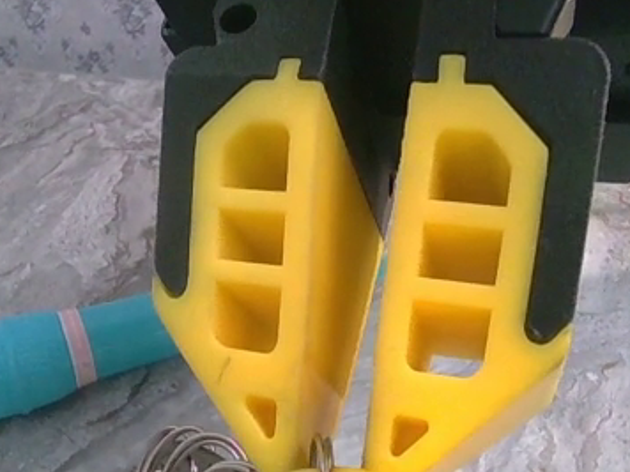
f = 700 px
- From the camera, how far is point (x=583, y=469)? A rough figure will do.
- Approximately 29 centimetres.
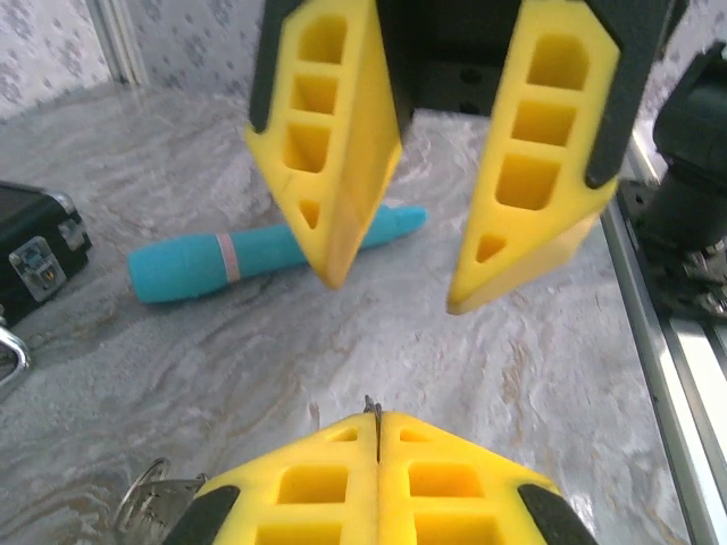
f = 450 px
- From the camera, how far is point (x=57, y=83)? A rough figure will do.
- Approximately 65 centimetres.
